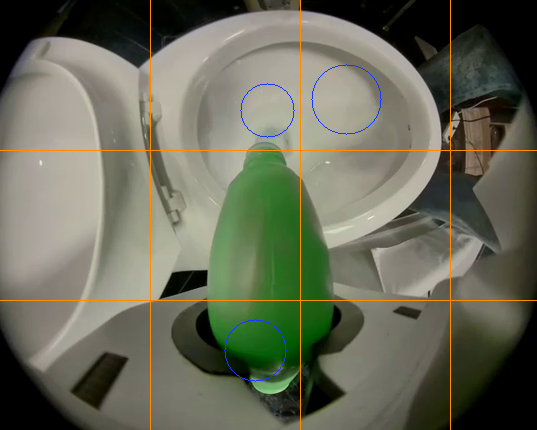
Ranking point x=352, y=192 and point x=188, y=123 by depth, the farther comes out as point x=352, y=192.
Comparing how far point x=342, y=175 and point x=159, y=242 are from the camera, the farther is point x=342, y=175.
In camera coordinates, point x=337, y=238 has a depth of 15.5 cm.
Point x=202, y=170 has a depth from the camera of 16.2 cm.
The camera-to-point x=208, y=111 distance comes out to 16.8 cm.
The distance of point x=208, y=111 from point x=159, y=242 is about 21.3 cm.
